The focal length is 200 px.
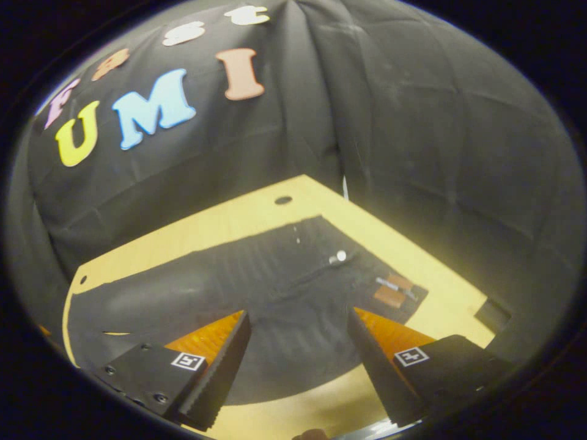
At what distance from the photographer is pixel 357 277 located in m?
0.28

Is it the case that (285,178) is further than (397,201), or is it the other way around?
(285,178)

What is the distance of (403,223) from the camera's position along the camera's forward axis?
0.65m

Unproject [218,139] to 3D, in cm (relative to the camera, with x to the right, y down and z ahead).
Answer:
(-30.1, -37.0, 68.0)

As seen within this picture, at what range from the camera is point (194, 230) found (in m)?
0.56

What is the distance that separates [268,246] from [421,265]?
30.1 centimetres

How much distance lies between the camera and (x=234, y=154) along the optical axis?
739 millimetres

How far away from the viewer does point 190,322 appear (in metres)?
0.24

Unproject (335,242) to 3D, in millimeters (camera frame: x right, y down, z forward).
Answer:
(82, 49, 369)

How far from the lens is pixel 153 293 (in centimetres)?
30.7

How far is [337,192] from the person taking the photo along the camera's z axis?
94.1 centimetres

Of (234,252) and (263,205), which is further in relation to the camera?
(263,205)

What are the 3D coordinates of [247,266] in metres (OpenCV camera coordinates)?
(-0.084, 0.097, 0.342)

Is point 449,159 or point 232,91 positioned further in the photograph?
point 232,91

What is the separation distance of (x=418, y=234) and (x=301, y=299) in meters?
0.56

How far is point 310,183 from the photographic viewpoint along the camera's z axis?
0.72m

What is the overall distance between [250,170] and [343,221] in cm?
52.3

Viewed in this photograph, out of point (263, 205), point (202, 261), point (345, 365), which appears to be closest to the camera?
point (345, 365)

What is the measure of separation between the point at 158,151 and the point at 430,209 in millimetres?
1037

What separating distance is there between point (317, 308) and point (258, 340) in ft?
0.31

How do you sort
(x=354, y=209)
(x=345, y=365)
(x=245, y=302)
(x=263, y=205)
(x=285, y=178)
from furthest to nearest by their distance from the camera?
(x=285, y=178), (x=263, y=205), (x=354, y=209), (x=245, y=302), (x=345, y=365)

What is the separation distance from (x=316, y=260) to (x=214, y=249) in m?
0.24

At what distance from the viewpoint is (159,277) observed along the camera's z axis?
1.168 ft
